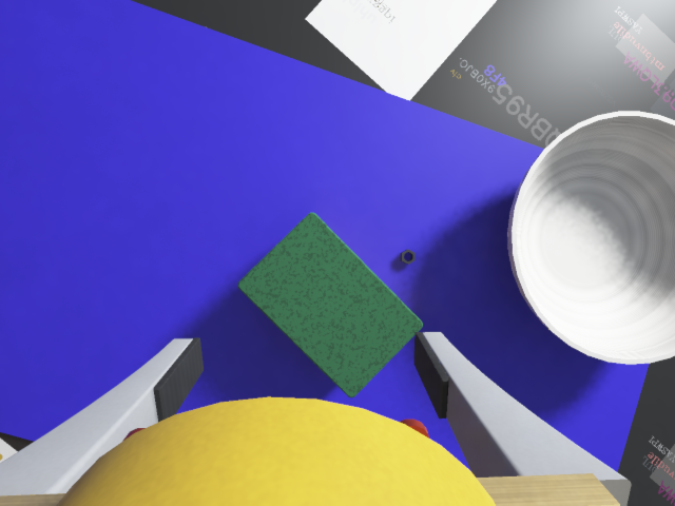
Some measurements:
| the nut left or right of hand | Right |
| the sponge offset left or right of the jaws | 0.008 meters to the right |
| pixel (595,328) horizontal offset from tool tip | 0.195 meters to the right |
| L/R of the bowl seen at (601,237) w.r.t. gripper | Right |
| end effector tip to pixel (231,232) distance | 0.154 meters |
